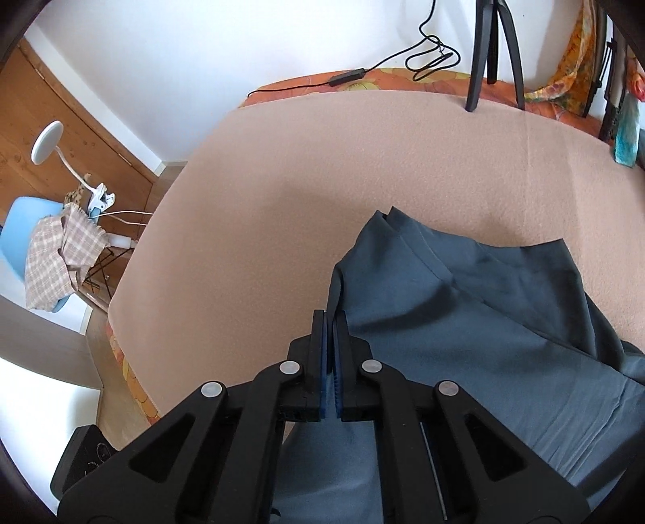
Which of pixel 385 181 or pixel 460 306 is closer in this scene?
pixel 460 306

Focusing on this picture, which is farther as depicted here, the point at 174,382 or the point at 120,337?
the point at 120,337

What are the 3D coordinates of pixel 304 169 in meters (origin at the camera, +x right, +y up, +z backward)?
(-0.023, 0.097, -0.274)

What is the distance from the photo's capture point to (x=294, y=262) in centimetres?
22.5

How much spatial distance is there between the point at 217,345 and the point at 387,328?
16.4 cm

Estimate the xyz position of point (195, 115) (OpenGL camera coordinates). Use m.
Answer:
(-0.447, 0.484, -0.687)

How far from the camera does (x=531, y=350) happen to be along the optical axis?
11.3 cm

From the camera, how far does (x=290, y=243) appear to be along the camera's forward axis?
0.774ft

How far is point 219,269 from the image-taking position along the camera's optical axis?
25.8 centimetres

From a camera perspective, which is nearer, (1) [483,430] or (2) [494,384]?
(1) [483,430]

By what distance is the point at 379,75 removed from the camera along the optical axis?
0.32 meters

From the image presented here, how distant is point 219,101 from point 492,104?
0.67 m

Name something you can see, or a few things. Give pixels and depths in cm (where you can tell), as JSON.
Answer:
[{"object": "beige blanket", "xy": [302, 169], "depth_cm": 27.5}, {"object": "pants", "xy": [464, 323], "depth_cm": 13.9}, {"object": "blue chair", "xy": [24, 218]}, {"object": "checked cloth", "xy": [61, 250]}, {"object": "clip-on white lamp", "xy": [48, 141]}, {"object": "patterned orange sheet", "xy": [403, 77], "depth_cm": 29.8}]

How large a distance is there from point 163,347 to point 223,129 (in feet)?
1.31

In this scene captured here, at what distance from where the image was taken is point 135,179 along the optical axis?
1.15m

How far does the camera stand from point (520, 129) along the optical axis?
0.20 metres

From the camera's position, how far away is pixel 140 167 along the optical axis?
3.806 ft

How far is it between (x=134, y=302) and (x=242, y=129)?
34.1 centimetres
